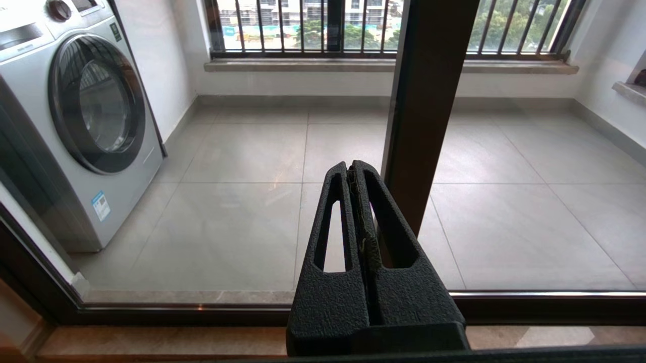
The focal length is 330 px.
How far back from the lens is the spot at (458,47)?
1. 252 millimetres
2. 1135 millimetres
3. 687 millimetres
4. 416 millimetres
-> 4. 416 millimetres
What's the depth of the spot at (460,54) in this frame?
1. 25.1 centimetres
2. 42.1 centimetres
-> 2. 42.1 centimetres
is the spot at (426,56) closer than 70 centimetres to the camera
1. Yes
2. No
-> 1. Yes
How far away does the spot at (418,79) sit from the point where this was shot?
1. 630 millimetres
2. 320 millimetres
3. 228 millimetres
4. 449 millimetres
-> 4. 449 millimetres
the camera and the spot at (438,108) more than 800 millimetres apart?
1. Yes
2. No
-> 2. No
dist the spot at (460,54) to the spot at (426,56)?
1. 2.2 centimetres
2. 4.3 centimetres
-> 2. 4.3 centimetres
